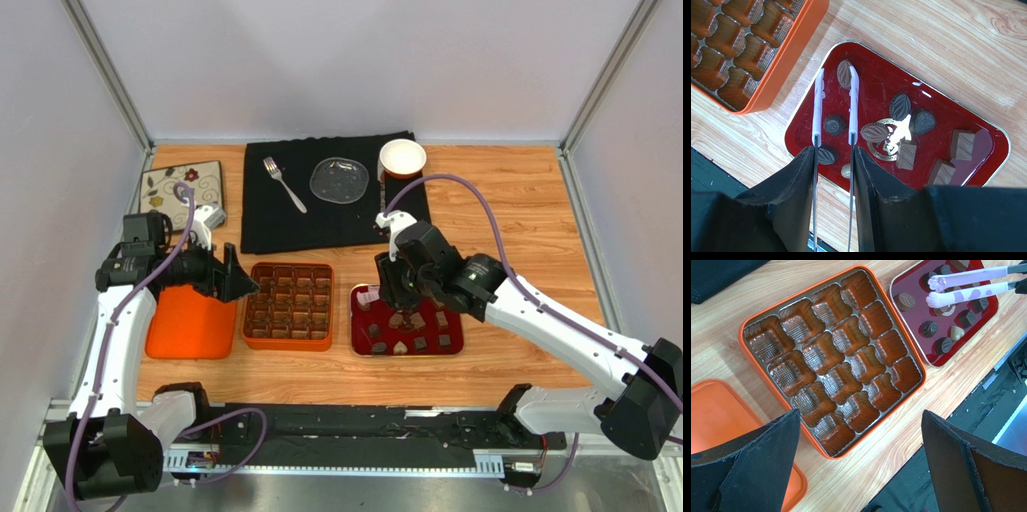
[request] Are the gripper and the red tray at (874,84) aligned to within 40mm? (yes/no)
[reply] no
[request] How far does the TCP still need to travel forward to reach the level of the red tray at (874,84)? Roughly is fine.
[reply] About 138mm.
